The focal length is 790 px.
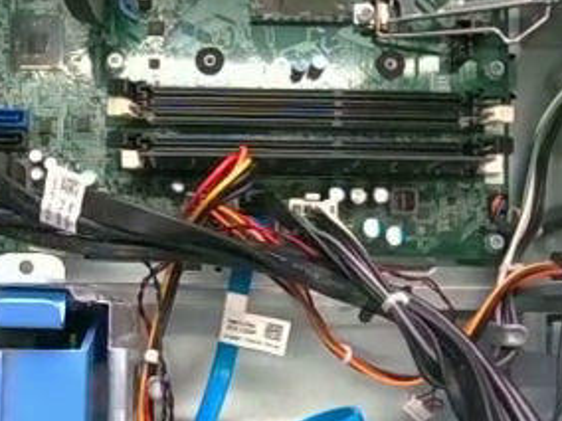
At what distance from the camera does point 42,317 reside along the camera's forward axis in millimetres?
172

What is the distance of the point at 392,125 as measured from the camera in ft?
1.07

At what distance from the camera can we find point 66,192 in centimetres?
24.3

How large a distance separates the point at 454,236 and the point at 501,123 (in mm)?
48

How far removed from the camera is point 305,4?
13.27 inches

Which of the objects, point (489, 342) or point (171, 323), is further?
point (171, 323)

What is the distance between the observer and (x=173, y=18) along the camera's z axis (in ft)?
1.09

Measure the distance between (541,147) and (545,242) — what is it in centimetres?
4.0

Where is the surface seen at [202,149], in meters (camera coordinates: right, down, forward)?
(-0.031, -0.024, 0.313)

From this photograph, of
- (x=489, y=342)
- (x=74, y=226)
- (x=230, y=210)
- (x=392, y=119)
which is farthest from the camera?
(x=392, y=119)

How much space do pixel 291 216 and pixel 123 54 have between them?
109 mm

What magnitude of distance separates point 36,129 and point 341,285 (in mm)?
143

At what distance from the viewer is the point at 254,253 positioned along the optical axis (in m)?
0.26

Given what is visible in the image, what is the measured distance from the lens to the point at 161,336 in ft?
0.89

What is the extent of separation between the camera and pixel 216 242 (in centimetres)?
25.2

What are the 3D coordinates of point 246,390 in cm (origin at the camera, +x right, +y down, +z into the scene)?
(-1.5, 7.7, 33.2)

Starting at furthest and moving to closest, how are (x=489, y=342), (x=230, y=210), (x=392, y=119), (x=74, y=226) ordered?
(x=392, y=119)
(x=489, y=342)
(x=230, y=210)
(x=74, y=226)

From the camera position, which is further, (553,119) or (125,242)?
(553,119)

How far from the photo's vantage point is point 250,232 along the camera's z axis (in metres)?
0.28

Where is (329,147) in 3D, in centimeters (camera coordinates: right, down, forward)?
(1.9, -2.5, 31.9)

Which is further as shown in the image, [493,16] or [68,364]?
[493,16]

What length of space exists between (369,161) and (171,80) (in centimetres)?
8.8

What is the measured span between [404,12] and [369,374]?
0.15 metres
